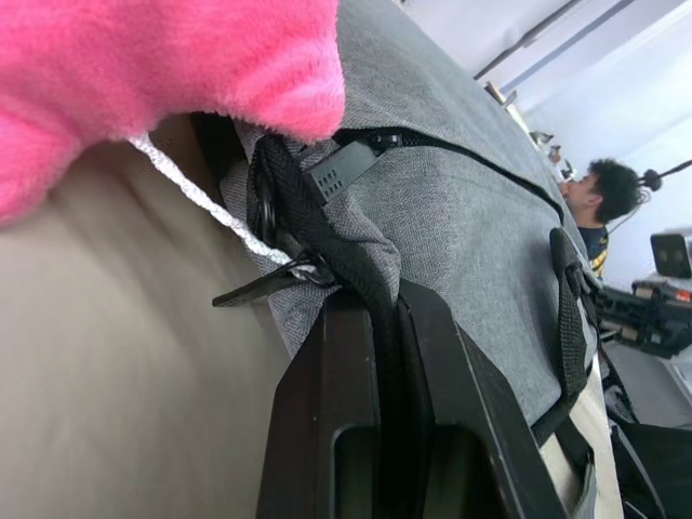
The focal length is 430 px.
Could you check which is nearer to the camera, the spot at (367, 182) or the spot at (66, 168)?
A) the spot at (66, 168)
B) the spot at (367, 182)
A
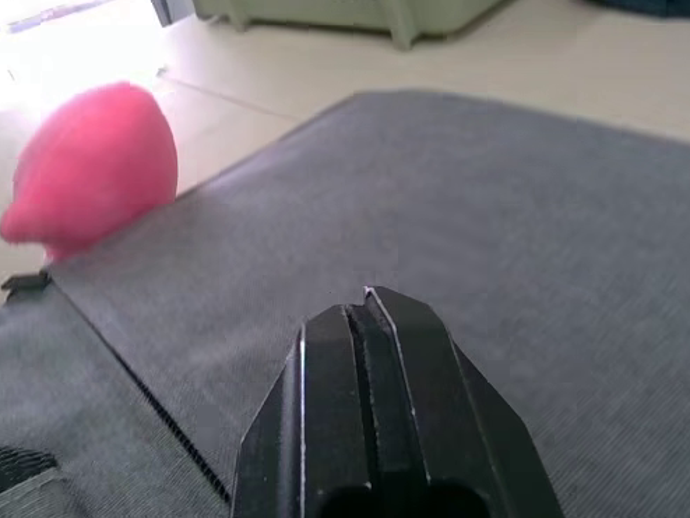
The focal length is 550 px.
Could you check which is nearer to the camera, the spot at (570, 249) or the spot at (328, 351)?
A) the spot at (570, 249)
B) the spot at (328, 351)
B
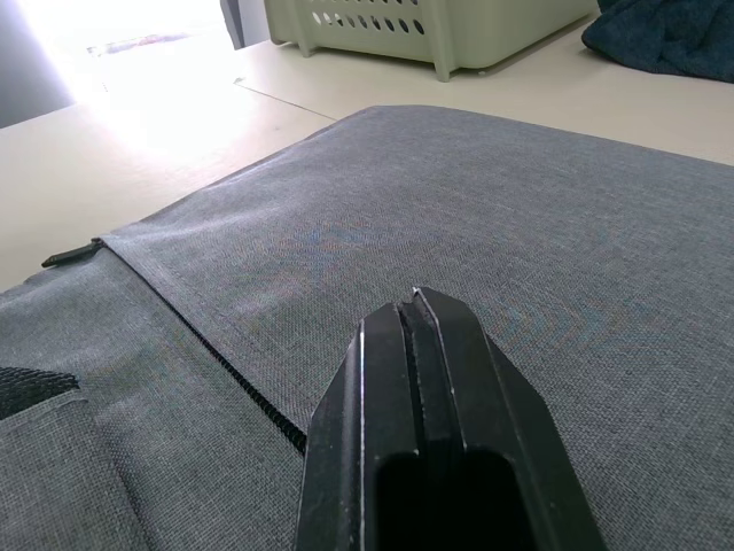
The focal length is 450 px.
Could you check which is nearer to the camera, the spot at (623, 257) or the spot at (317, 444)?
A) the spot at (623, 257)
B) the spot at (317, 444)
B
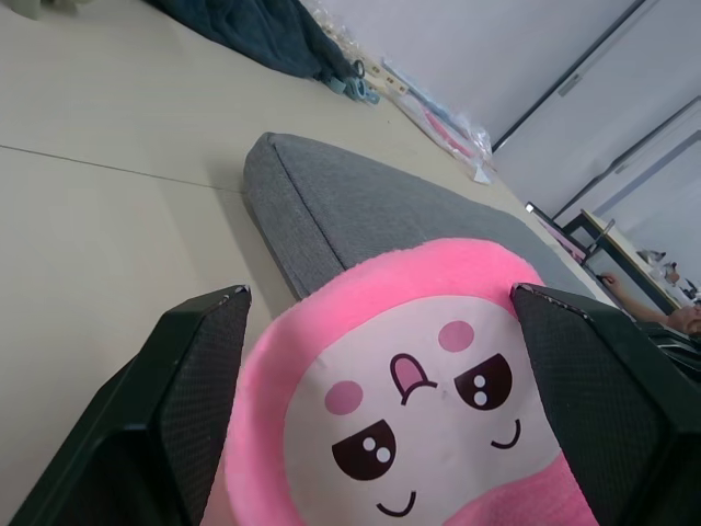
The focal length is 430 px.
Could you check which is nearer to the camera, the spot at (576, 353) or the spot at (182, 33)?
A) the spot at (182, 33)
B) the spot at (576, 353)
B
